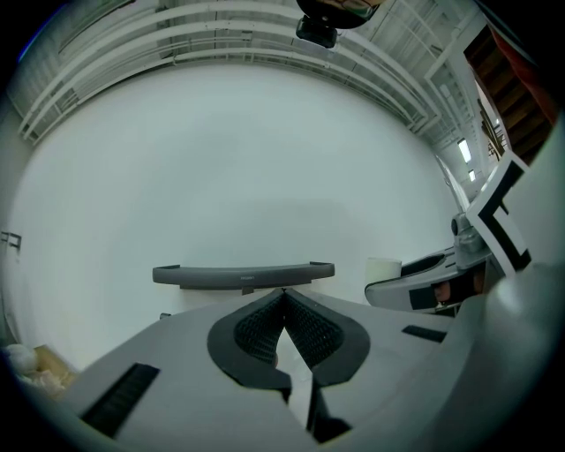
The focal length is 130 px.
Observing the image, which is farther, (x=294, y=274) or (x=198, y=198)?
(x=198, y=198)

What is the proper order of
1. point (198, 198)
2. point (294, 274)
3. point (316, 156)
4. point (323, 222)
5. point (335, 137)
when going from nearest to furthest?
1. point (294, 274)
2. point (198, 198)
3. point (323, 222)
4. point (316, 156)
5. point (335, 137)

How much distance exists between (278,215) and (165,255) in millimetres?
268

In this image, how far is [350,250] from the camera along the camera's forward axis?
0.33 meters

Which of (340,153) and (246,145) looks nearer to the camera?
(246,145)

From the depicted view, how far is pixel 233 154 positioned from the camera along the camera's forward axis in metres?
0.33

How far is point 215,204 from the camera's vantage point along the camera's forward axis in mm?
281

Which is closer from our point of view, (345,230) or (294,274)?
(294,274)

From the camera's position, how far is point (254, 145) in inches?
13.77

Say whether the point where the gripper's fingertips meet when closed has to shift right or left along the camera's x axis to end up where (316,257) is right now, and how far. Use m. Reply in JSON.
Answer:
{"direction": "right", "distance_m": 0.073}

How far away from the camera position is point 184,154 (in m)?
0.29

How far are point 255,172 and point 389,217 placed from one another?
0.49 m

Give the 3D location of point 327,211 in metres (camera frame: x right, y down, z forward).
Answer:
(0.120, -0.037, 0.345)

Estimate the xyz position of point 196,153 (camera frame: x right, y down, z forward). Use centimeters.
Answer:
(-23.5, -19.8, 30.2)

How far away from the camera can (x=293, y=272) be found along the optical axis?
188 millimetres

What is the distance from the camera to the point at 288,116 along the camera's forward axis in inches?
17.41

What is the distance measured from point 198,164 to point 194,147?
68 millimetres

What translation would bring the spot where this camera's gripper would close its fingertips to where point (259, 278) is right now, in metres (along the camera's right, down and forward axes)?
(-0.040, 0.019, 0.063)

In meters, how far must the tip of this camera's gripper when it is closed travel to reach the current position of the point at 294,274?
0.08

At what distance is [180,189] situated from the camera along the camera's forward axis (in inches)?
10.61

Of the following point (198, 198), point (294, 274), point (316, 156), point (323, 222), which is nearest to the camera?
point (294, 274)

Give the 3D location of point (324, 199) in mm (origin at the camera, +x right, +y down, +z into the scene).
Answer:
(116, -70, 353)

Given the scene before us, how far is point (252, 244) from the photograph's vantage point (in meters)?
0.28

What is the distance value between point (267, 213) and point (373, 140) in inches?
29.57

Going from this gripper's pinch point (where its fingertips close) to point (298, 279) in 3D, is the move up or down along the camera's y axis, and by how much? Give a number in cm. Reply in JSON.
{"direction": "down", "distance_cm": 2.7}

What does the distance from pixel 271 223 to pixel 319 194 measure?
159mm

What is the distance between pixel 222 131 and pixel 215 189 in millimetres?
210
